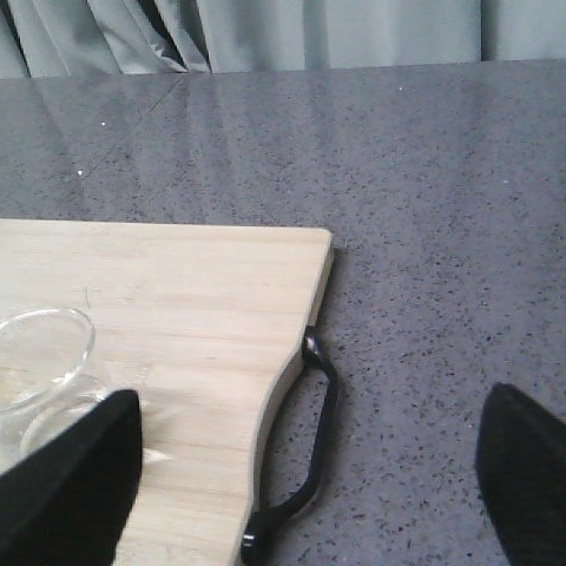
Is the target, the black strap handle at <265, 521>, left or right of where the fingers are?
left
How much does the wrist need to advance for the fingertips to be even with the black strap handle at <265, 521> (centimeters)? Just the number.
6.4
